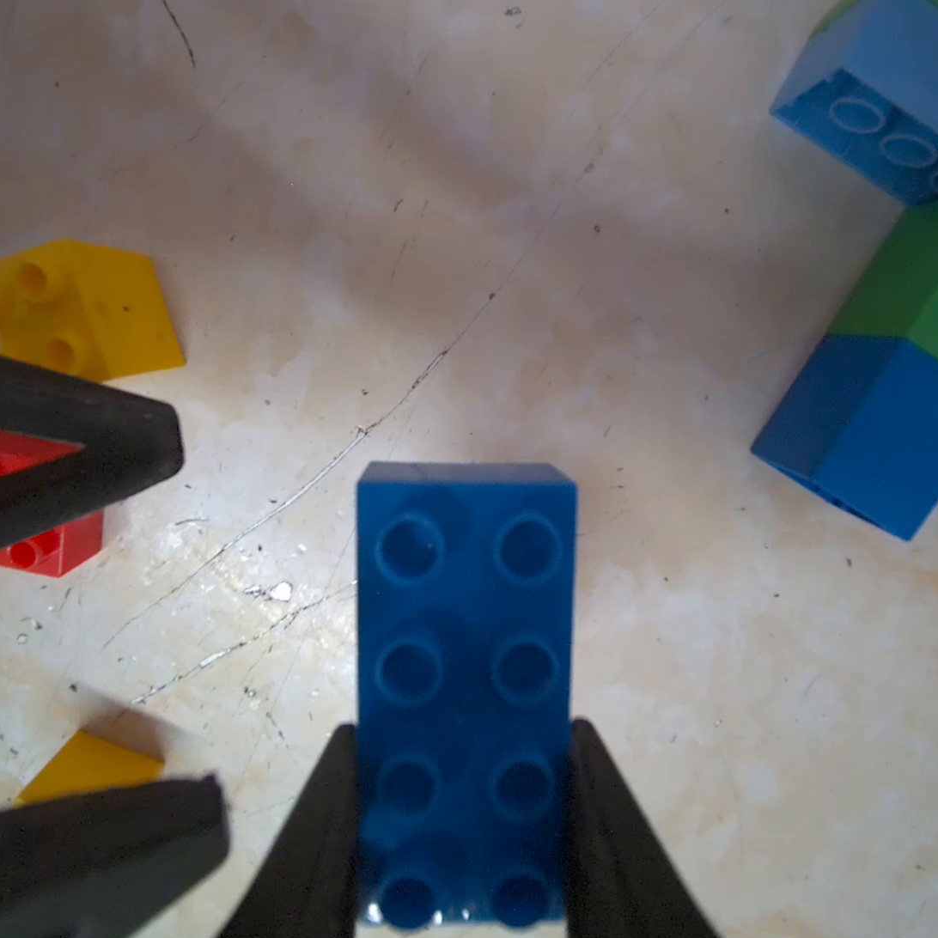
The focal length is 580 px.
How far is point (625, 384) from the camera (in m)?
0.173
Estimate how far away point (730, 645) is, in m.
0.187
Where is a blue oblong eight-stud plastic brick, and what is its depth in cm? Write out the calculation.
Location: (464, 529)
Opposite edges: (358, 695), (568, 697)
Apparent size = √((568 − 358)² + (697 − 695)²) = 210 px
Actual size ≈ 3.0 cm
Depth = focal length × actual size / apparent size = 580 × 3.0 / 210 = 8.3 cm
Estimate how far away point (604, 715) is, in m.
0.192
